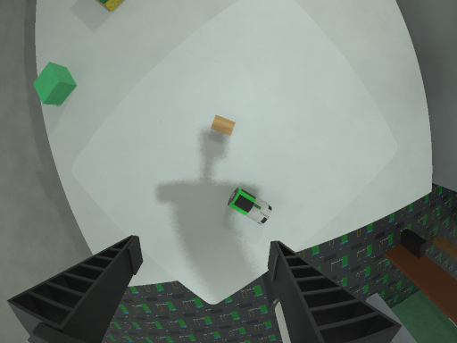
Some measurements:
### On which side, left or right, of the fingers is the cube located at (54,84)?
left

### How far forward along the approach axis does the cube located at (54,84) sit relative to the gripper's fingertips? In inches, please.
6.9 in

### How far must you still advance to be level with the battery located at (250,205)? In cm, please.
19.4 cm

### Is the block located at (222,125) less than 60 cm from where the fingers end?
yes

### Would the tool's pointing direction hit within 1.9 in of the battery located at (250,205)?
no

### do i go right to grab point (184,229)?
no

